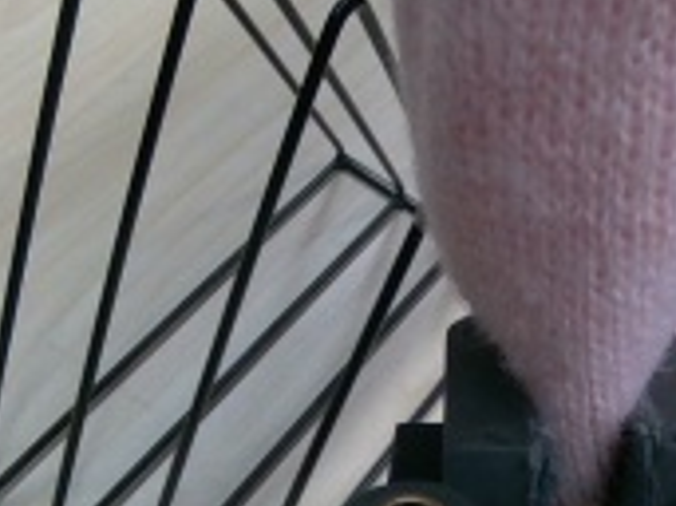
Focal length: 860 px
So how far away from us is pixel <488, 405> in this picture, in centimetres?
8.6 cm

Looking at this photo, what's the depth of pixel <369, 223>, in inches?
14.1 in

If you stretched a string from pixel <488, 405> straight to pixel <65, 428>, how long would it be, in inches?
9.8 in

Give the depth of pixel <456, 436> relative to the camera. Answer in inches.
3.2 in

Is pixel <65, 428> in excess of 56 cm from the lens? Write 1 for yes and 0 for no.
0

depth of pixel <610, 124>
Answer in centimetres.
6.8 cm

